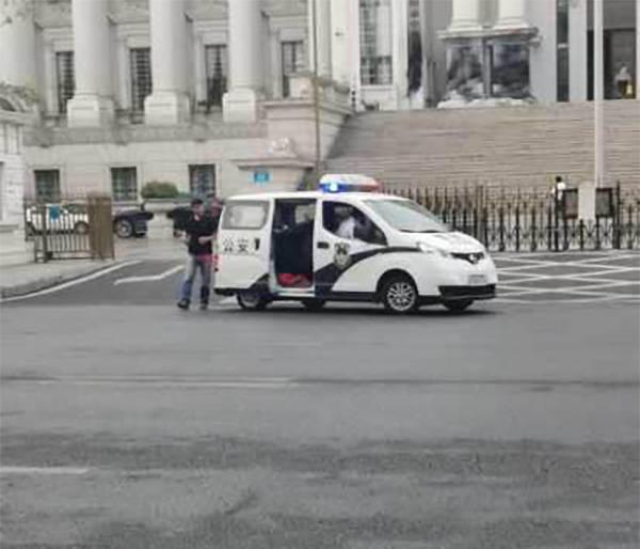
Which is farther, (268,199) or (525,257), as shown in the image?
(525,257)

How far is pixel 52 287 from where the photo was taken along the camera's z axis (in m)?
21.8

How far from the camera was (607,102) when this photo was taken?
1681 inches

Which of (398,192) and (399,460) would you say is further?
(398,192)

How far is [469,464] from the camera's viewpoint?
6.68m

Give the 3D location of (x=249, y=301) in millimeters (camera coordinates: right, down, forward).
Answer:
(-1080, 414, 17047)

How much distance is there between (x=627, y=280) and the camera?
1964 centimetres

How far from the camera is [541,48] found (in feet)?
172

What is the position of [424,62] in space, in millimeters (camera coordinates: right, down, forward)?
(4899, -9973, 52750)

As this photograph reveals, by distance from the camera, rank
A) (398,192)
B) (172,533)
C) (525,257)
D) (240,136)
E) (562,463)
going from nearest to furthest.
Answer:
(172,533), (562,463), (525,257), (398,192), (240,136)

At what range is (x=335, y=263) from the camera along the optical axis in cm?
1614

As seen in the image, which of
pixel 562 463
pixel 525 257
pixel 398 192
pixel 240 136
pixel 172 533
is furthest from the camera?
pixel 240 136

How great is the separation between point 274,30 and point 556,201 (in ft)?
116

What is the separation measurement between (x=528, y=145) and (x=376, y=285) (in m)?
24.6

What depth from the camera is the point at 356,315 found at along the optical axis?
15.8 metres

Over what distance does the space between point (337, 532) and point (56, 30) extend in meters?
60.3

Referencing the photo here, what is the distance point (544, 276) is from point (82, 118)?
39245mm

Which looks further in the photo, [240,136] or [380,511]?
[240,136]

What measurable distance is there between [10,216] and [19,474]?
2053 centimetres

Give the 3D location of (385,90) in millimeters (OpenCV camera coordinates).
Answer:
(3006, -8431, 51312)

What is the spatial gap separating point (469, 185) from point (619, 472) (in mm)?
30237

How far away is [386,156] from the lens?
130 feet

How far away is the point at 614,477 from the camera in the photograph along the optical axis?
6328mm
